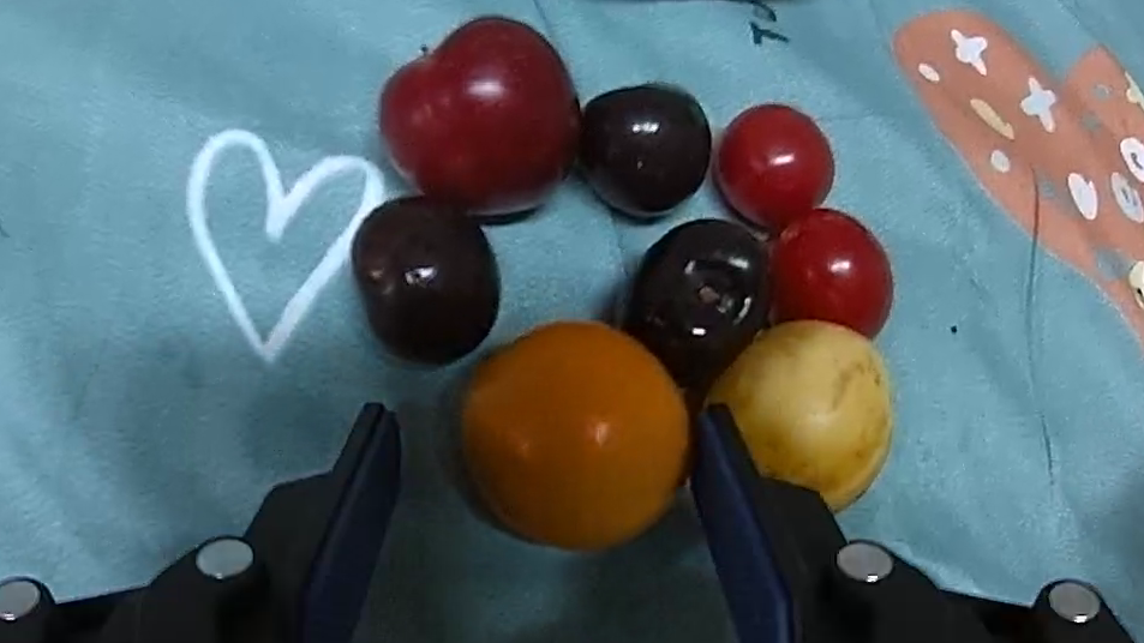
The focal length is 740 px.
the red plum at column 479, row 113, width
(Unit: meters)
Roughly 0.037 m.
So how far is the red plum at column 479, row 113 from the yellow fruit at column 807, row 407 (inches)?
3.1 in or so.
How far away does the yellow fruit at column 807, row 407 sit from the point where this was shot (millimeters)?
I'd estimate 117 mm.
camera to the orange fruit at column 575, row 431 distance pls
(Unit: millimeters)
About 109 mm.
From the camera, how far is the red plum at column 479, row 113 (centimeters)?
It's 13.3 cm away.
